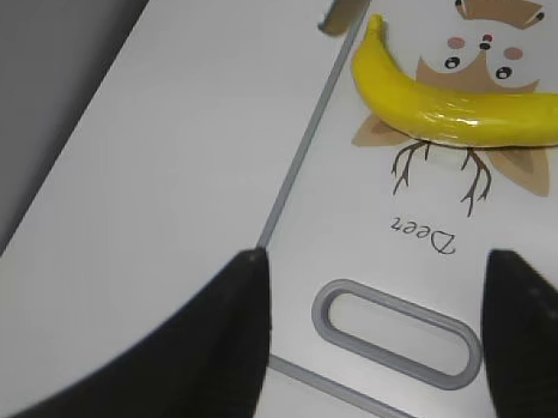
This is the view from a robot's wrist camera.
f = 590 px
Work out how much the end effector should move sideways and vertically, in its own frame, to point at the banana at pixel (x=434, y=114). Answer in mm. Move the gripper 43 millimeters right and 50 millimeters down.
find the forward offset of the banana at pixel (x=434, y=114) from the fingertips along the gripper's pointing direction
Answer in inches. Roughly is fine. Around 11 inches to go.
